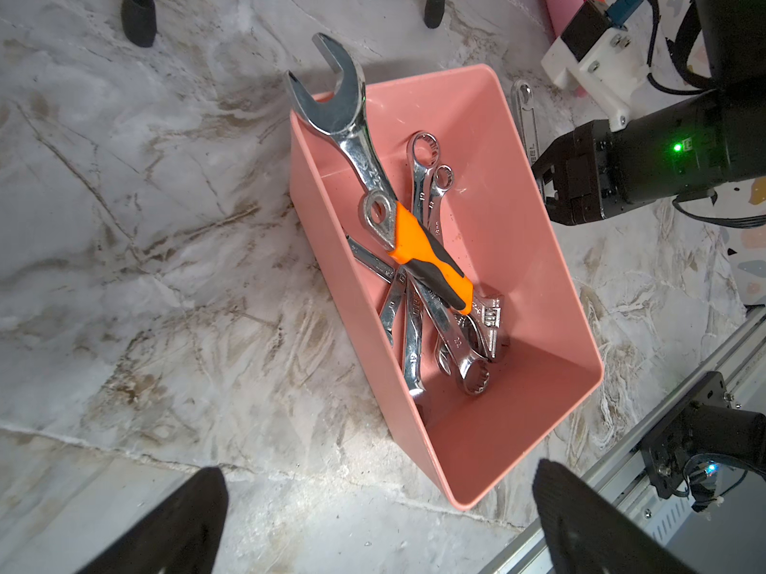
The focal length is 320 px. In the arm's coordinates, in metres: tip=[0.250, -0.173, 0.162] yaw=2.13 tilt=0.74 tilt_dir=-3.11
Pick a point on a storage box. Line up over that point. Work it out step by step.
Storage box: pixel (523, 278)
Where the gripper would land: (294, 405)
Offset right in the image ~ 0.172 m
Offset up in the image ~ 0.090 m
Image right, in the arm's axes = (cos(yaw), sin(yaw)) = (cos(2.13), sin(2.13)) = (-0.531, 0.848)
Image up, in the arm's axes = (-sin(yaw), cos(yaw)) = (-0.848, -0.531)
Move = offset right * image right + offset up * image up = 0.172 * (-0.531, 0.848) + 0.090 * (-0.848, -0.531) = (-0.168, 0.098) m
Goal = tip + move = (0.250, -0.173) + (-0.168, 0.098) = (0.082, -0.075) m
Distance to move = sqrt((-0.168)**2 + 0.098**2) = 0.194 m
Already lined up (within 0.02 m)? 0.194 >= 0.02, so no
